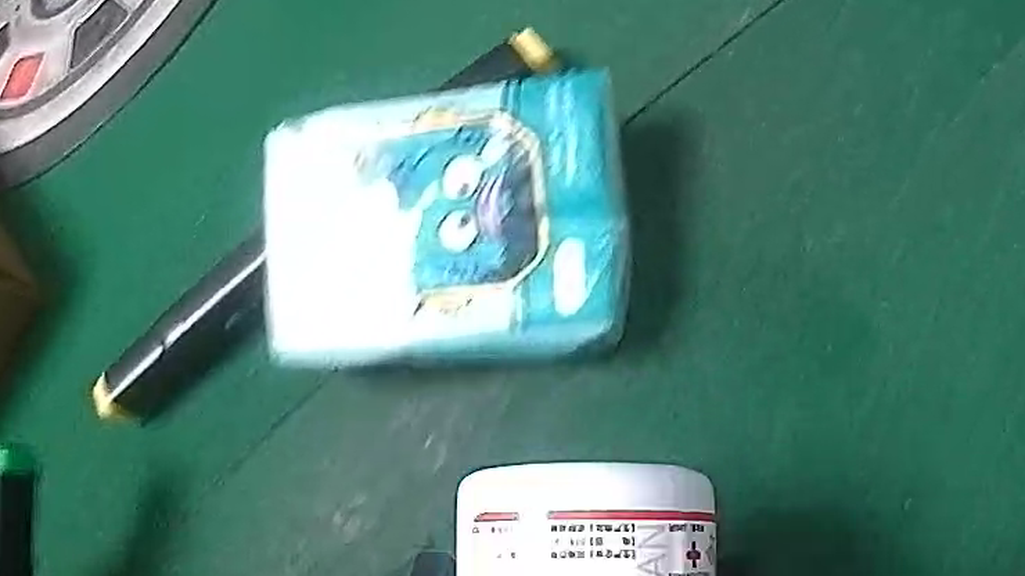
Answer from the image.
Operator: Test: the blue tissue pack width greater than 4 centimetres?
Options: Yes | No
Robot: Yes
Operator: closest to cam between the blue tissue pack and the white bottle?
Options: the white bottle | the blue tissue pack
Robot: the white bottle
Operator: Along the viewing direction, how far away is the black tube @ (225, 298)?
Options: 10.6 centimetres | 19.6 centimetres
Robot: 19.6 centimetres
